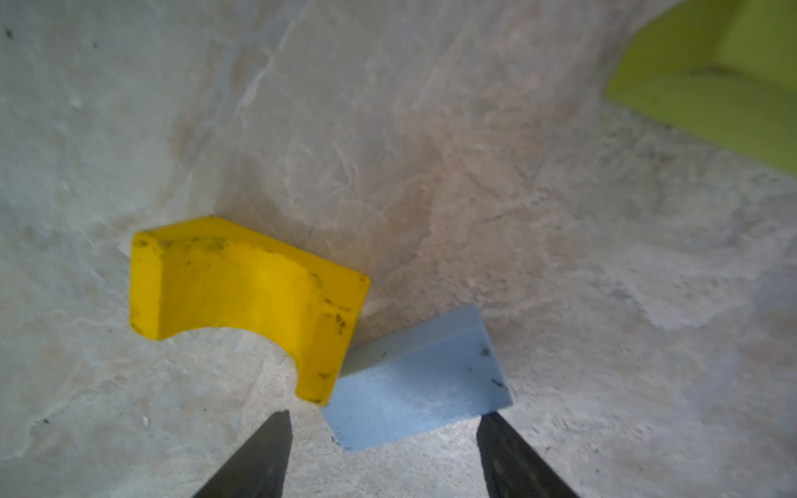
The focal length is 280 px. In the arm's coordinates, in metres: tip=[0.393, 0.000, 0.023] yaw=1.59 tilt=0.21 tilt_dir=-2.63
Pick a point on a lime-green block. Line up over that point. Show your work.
Lime-green block: pixel (711, 86)
Where the gripper would land: (382, 425)
Offset right in the picture ~ 0.065 m
Offset up in the picture ~ 0.091 m
Picture right, in the arm's axes = (cos(yaw), sin(yaw)) = (cos(1.59), sin(1.59)) = (-0.019, 1.000)
Picture up, in the arm's axes = (-sin(yaw), cos(yaw)) = (-1.000, -0.019)
Move = offset right * picture right + offset up * picture up = 0.065 * (-0.019, 1.000) + 0.091 * (-1.000, -0.019) = (-0.092, 0.063) m
Goal = tip + move = (0.393, 0.000) + (-0.092, 0.063) = (0.301, 0.063) m
Distance to move = sqrt((-0.092)**2 + 0.063**2) = 0.112 m
Lined up before moving (within 0.02 m)? 0.112 >= 0.02, so no
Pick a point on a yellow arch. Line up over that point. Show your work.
Yellow arch: pixel (241, 293)
Where the gripper would land: (382, 425)
Offset right in the picture ~ -0.044 m
Offset up in the picture ~ 0.043 m
Picture right, in the arm's axes = (cos(yaw), sin(yaw)) = (cos(1.59), sin(1.59)) = (-0.019, 1.000)
Picture up, in the arm's axes = (-sin(yaw), cos(yaw)) = (-1.000, -0.019)
Move = offset right * picture right + offset up * picture up = -0.044 * (-0.019, 1.000) + 0.043 * (-1.000, -0.019) = (-0.042, -0.045) m
Goal = tip + move = (0.393, 0.000) + (-0.042, -0.045) = (0.351, -0.045) m
Distance to move = sqrt((-0.042)**2 + (-0.045)**2) = 0.062 m
Lined up before moving (within 0.02 m)? 0.062 >= 0.02, so no
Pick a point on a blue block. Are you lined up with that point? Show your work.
Blue block: pixel (418, 388)
Where the gripper would land: (382, 425)
Offset right in the picture ~ 0.011 m
Offset up in the picture ~ 0.015 m
Picture right, in the arm's axes = (cos(yaw), sin(yaw)) = (cos(1.59), sin(1.59)) = (-0.019, 1.000)
Picture up, in the arm's axes = (-sin(yaw), cos(yaw)) = (-1.000, -0.019)
Move = offset right * picture right + offset up * picture up = 0.011 * (-0.019, 1.000) + 0.015 * (-1.000, -0.019) = (-0.015, 0.011) m
Goal = tip + move = (0.393, 0.000) + (-0.015, 0.011) = (0.378, 0.011) m
Distance to move = sqrt((-0.015)**2 + 0.011**2) = 0.019 m
Lined up (within 0.02 m)? 0.019 < 0.02, so yes
